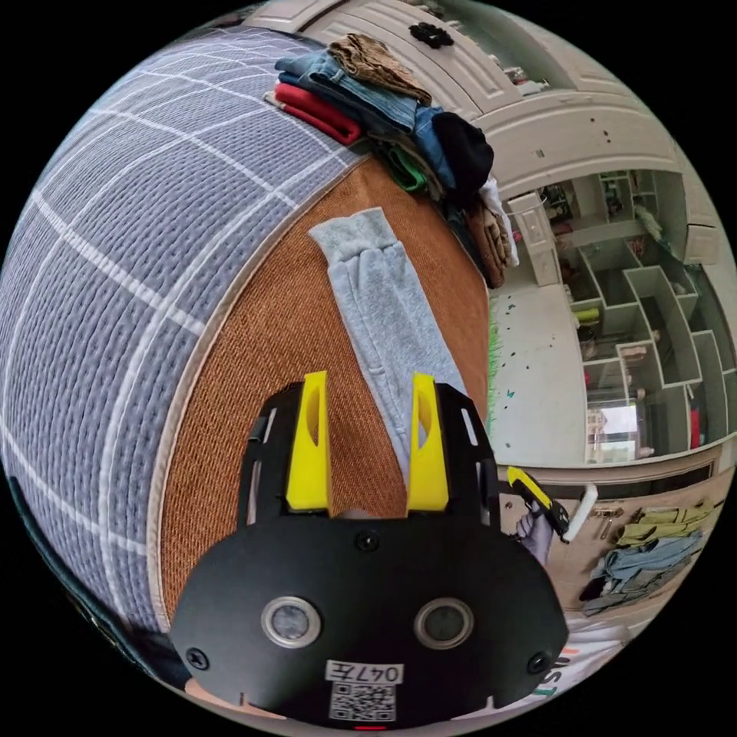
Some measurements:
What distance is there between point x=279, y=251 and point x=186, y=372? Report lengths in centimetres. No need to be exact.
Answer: 24 centimetres
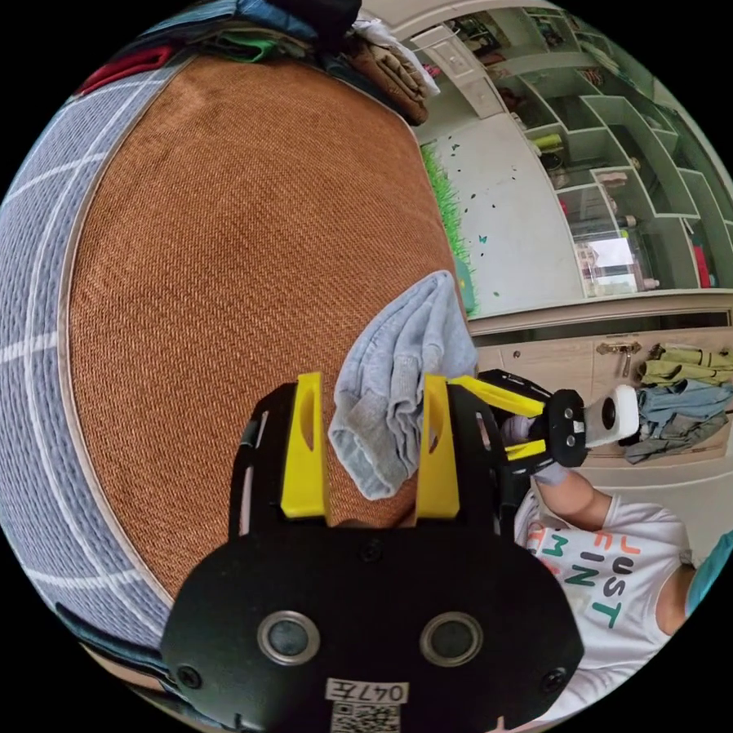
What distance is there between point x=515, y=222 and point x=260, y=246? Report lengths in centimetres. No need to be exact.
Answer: 241 centimetres
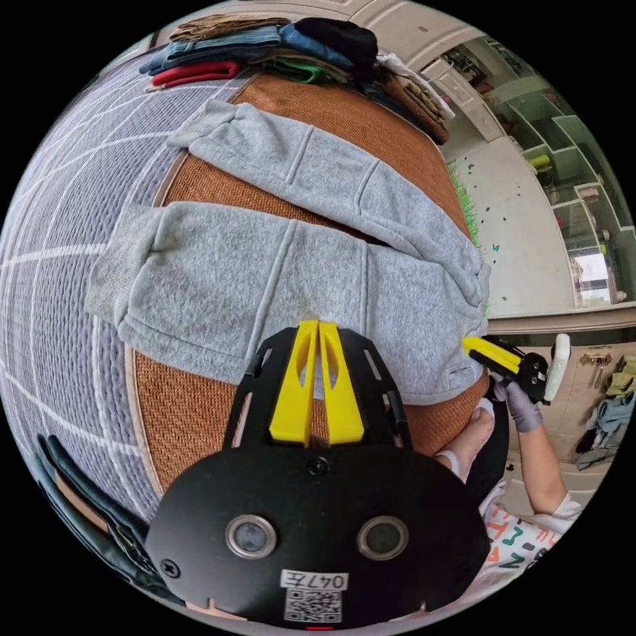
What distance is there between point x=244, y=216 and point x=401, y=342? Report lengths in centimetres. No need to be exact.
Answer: 34 centimetres
